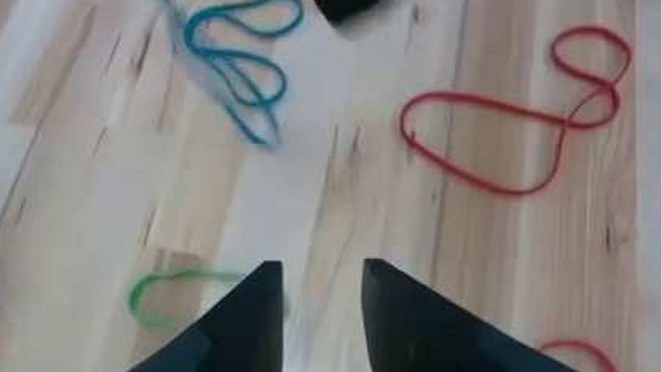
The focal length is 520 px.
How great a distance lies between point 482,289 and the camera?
221 millimetres

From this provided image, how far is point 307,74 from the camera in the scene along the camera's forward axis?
27.7cm

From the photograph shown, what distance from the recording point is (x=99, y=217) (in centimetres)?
25.9

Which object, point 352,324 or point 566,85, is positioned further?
point 566,85

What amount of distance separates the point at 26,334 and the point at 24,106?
14.0 cm

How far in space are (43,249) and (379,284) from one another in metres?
0.228

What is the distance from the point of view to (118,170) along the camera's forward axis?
26.9 cm

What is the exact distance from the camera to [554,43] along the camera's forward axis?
0.261 metres

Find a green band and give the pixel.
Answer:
[171,292]

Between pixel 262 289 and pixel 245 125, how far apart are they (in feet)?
0.628

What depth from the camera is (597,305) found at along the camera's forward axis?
213 mm

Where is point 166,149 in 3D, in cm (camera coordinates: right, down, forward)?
(-8.8, -2.0, 27.0)

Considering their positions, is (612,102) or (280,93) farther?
(280,93)

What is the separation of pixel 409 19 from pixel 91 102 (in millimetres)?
185

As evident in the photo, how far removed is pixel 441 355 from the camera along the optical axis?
0.229 ft

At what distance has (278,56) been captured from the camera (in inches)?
11.20

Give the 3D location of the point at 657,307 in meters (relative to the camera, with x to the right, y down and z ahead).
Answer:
(0.125, 0.047, 0.210)
